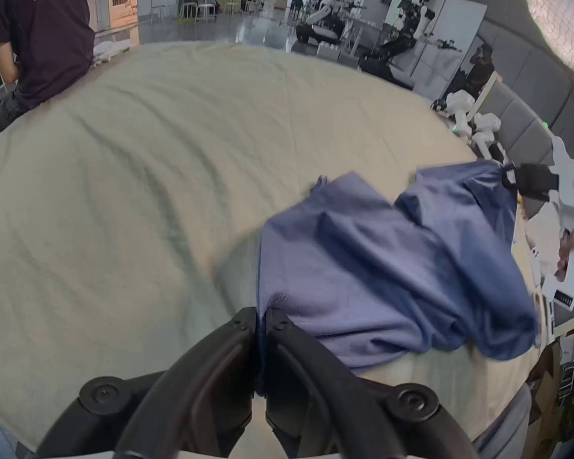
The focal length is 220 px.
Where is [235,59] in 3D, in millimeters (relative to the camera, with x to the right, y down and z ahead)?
(-140, -503, 492)

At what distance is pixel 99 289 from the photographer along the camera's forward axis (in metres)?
0.148

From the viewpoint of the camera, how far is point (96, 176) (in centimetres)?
20.2

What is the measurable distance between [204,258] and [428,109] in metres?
1.018

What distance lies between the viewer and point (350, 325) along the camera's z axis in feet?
0.594

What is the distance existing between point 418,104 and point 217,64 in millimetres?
785

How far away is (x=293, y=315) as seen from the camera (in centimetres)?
18.2

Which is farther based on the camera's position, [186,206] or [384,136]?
[384,136]

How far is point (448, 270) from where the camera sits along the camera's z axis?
225 mm

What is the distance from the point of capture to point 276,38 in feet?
8.808

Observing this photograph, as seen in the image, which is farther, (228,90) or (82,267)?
(228,90)

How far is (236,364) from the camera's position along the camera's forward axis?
72 mm

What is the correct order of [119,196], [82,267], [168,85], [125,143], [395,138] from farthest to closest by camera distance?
[395,138] > [168,85] > [125,143] > [119,196] > [82,267]

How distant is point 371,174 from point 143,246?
0.333 m

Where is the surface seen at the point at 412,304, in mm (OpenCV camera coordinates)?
(137, 81, 202)

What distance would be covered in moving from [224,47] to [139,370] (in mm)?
877

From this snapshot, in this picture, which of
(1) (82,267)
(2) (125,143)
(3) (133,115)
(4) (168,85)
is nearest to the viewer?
(1) (82,267)

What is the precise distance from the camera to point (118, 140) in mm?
239

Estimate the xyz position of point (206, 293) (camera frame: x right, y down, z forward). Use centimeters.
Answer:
(-7.1, 5.8, 17.9)

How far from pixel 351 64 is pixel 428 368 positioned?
3.498m

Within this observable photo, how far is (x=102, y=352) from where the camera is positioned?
12.3 centimetres

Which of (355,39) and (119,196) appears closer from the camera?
(119,196)

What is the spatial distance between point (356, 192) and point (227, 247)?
0.550ft
